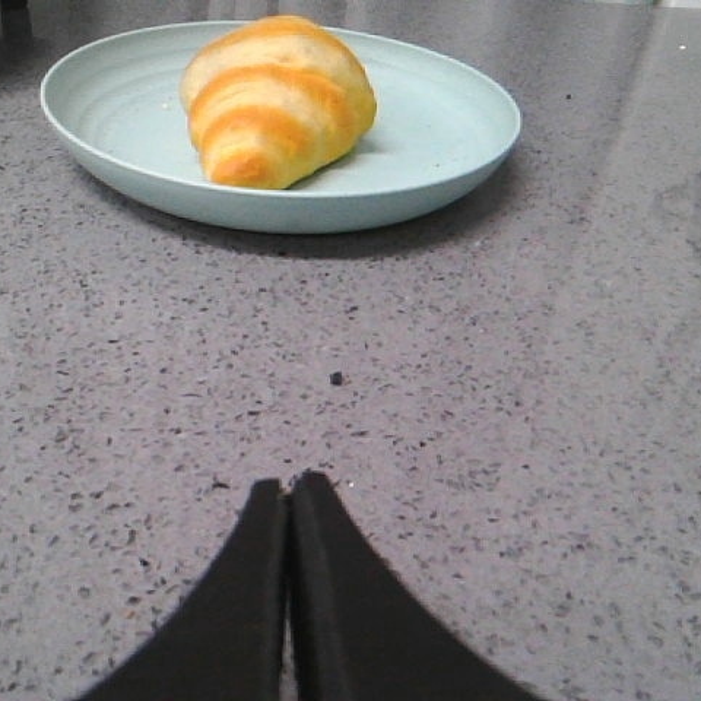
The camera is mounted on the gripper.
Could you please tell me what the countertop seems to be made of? It appears to be made of speckled stone, such as granite.
How far forward until the jaws are level with the bread at x=276, y=98? Only counting the approach direction, the bread at x=276, y=98 is forward of the fingertip plane by 19.2 centimetres.
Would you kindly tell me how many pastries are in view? There is one pastry.
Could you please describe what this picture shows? A golden-brown croissant sits on a pale blue-green plate on a speckled grey surface, with dark gripper fingers visible at the bottom edge.
how much do i slide the jaws over and up or down so they're lined up on the pale blue plate at x=437, y=146 Pointing the fingers straight at the pale blue plate at x=437, y=146 calls for a shift of 6.7 centimetres to the right and 3.6 centimetres up.
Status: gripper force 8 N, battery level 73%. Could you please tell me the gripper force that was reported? The reported gripper force is 8 N.
Depth estimate for the pale blue plate at x=437, y=146, please. The distance between the lens and the pale blue plate at x=437, y=146 is 32.8 centimetres.
